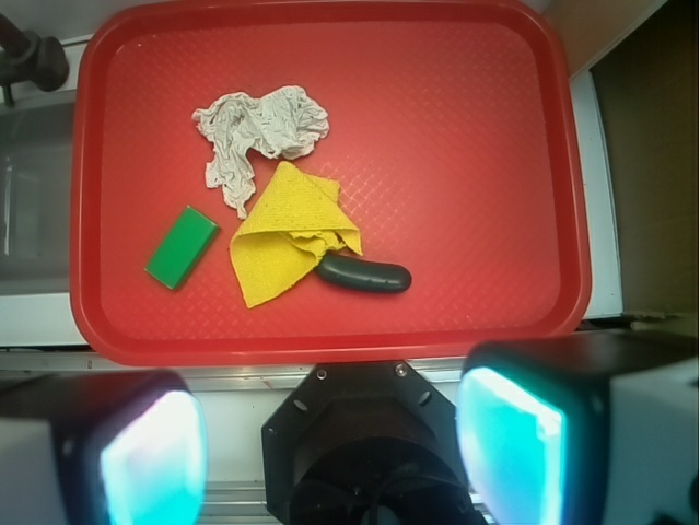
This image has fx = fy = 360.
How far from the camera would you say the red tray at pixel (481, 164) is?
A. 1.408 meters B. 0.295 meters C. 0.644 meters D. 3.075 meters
B.
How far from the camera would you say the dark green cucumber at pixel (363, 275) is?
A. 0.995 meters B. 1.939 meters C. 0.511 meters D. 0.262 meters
D.
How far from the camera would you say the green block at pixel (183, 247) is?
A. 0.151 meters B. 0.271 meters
B.
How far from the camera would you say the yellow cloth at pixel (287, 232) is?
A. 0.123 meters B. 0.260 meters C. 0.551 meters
B.
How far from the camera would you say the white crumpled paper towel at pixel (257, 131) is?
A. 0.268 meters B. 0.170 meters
A.
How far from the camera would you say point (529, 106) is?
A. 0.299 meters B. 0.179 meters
A.
